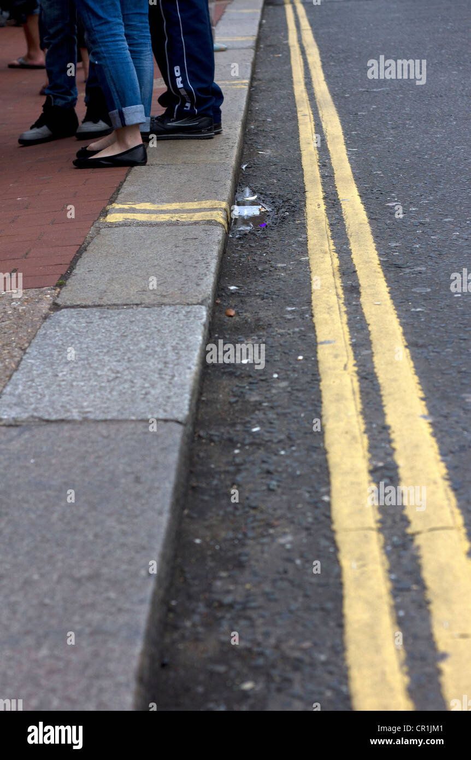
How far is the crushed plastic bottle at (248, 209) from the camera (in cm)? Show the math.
Edge pixels: (247, 186), (247, 232)
True size: about 25.6 cm
Size in the image = 232 - 186 = 46 px
Focal length: about 770 px
Distance = focal length * true size / size in the image = 770 * 25.6 / 46 = 428.5 cm
